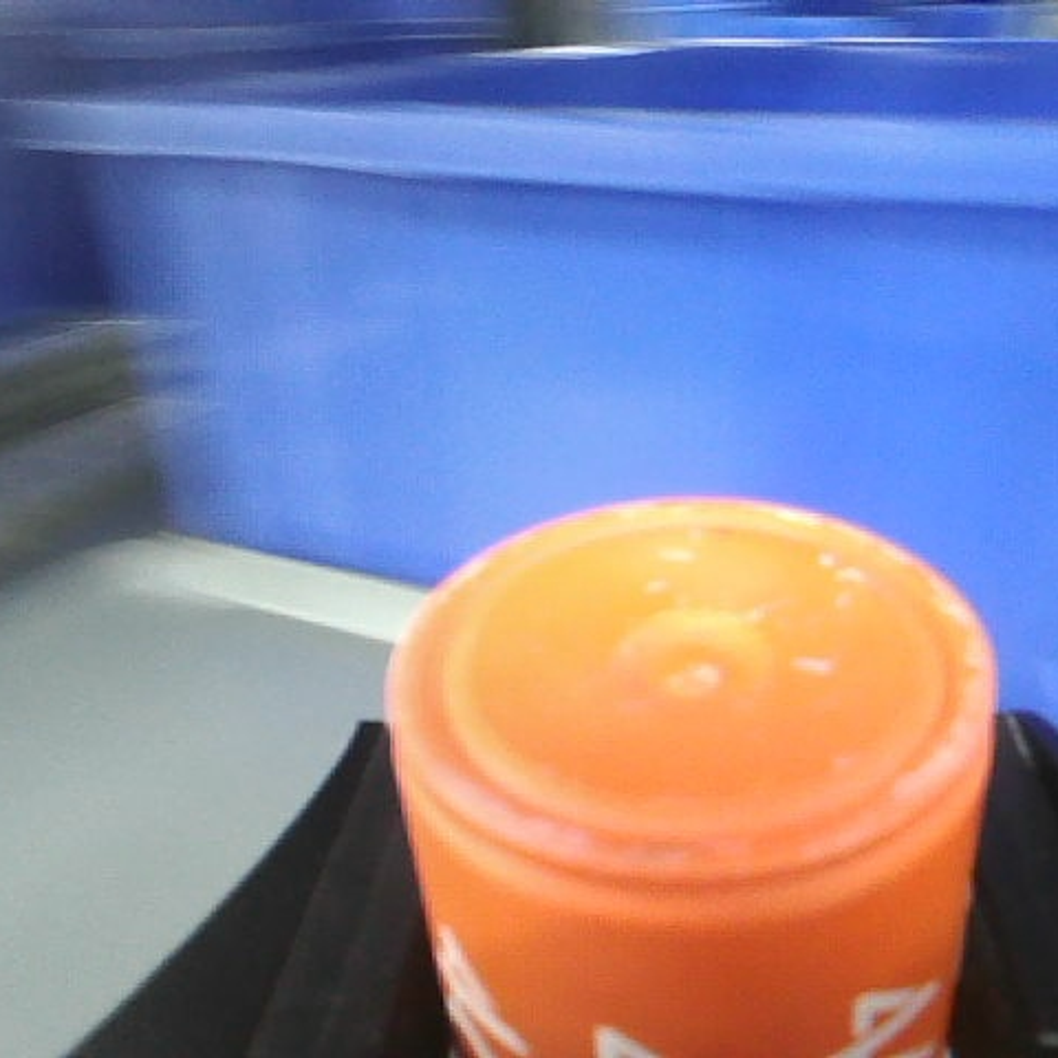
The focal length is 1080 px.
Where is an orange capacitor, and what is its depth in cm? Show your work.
Location: (693, 660)
Edges: (397, 778), (988, 778)
Apparent size = 988 - 397 = 591 px
True size ≈ 4.3 cm
Distance from the camera = focal length × true size / apparent size = 1080 × 4.3 / 591 = 7.9 cm
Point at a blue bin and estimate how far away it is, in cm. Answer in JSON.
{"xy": [638, 309], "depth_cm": 29.4}
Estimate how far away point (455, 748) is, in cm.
7.2
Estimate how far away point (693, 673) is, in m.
0.078
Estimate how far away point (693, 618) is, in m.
0.084
